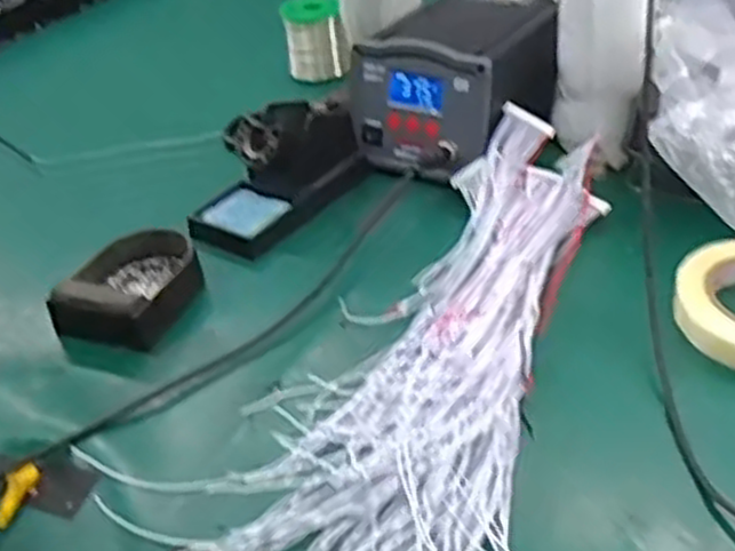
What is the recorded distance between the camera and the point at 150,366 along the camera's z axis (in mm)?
561

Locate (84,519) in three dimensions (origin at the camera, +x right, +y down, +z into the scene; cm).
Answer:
(-15.0, 12.9, 45.9)

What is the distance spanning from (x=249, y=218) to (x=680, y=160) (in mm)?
313

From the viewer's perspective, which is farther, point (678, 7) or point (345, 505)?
point (678, 7)

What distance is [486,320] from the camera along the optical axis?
53.1 centimetres

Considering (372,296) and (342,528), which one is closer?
(342,528)

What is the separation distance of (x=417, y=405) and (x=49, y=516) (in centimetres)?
20.8

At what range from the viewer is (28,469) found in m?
0.487

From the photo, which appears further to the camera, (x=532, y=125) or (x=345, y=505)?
(x=532, y=125)

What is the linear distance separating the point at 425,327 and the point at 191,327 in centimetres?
16.4

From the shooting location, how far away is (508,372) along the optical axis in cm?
49.9

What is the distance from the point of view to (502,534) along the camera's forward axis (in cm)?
43.3

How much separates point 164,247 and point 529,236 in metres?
0.267

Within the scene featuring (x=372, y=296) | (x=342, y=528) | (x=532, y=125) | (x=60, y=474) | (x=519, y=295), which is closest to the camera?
(x=342, y=528)

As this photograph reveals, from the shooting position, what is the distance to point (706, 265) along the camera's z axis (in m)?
0.563

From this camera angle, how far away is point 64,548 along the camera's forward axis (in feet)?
1.458

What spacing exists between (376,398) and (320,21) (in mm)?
493

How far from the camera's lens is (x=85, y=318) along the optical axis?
573 mm

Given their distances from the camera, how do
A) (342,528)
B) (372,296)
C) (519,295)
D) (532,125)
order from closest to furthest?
(342,528)
(519,295)
(372,296)
(532,125)

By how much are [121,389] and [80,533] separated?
0.113 metres

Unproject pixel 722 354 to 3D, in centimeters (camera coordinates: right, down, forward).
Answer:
(21.5, 4.8, 51.7)

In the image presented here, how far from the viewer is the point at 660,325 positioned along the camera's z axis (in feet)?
1.791

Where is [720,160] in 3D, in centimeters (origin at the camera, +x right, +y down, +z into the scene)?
(22.1, -7.2, 53.4)
